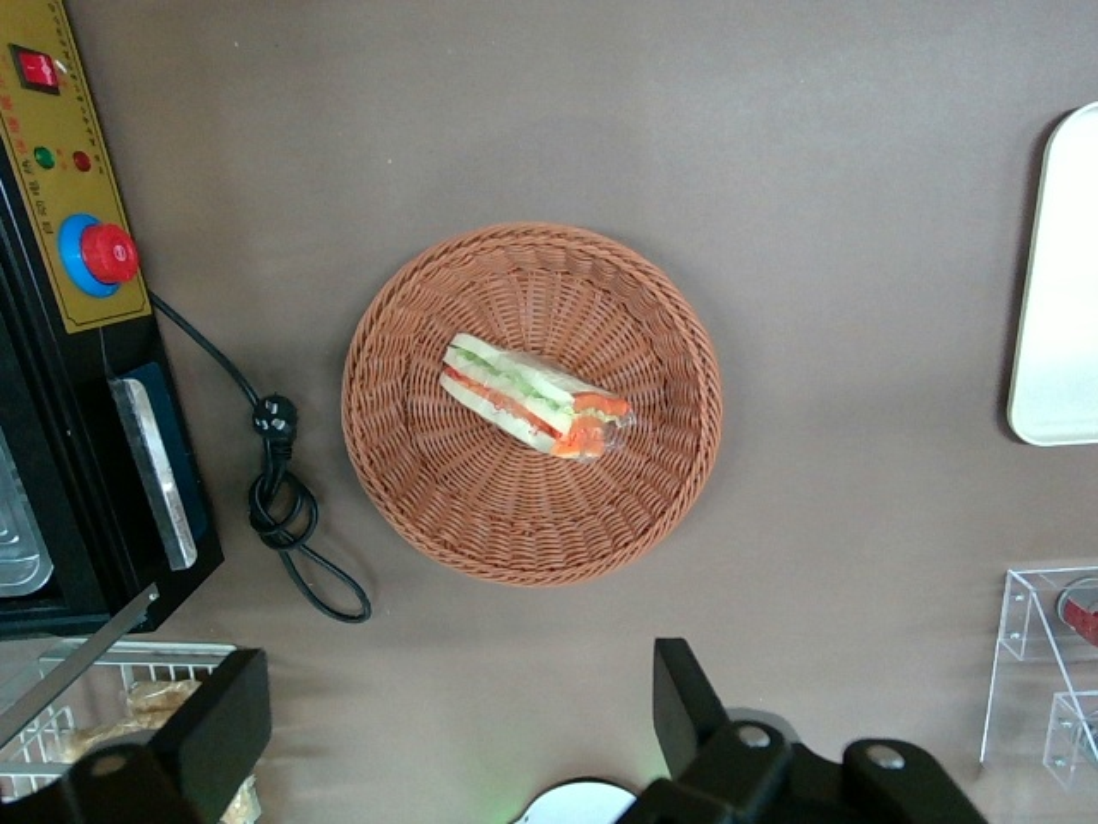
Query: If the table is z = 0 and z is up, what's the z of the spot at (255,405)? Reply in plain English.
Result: Its height is 20 mm.
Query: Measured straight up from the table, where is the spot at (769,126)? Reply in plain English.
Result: It's 0 mm up.
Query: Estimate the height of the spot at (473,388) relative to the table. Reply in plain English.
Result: Its height is 62 mm.
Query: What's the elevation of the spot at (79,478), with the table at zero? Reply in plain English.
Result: Its height is 128 mm.
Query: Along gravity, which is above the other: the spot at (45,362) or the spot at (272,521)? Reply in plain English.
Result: The spot at (45,362) is higher.
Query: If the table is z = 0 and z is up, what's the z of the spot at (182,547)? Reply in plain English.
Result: It's 85 mm up.
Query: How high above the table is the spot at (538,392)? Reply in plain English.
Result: It's 110 mm up.
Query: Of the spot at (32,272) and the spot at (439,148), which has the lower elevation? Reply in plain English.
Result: It's the spot at (439,148).
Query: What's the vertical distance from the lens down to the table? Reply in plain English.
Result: It's 547 mm up.
